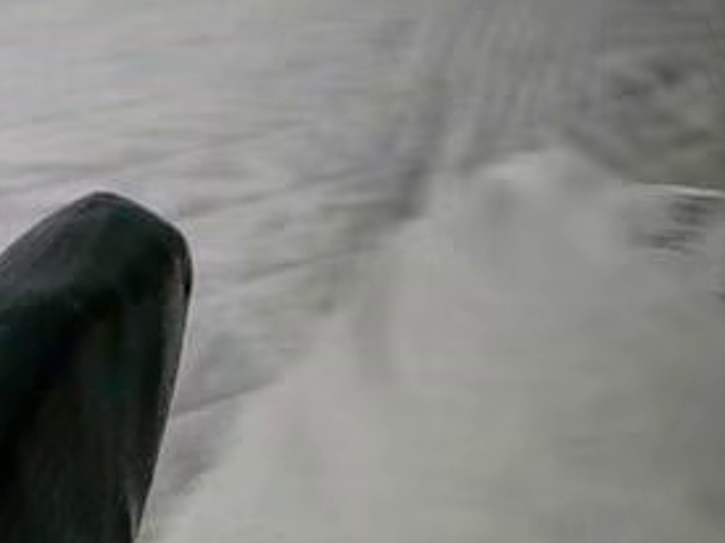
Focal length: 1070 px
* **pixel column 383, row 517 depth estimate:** 38 centimeters
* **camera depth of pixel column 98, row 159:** 86 centimeters
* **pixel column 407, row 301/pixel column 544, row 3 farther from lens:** Pixel column 544, row 3
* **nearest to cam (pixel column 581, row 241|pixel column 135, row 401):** Pixel column 135, row 401
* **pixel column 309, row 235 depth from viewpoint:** 78 centimeters
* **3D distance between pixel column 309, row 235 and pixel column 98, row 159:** 20 centimeters
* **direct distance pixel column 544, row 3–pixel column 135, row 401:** 107 centimeters
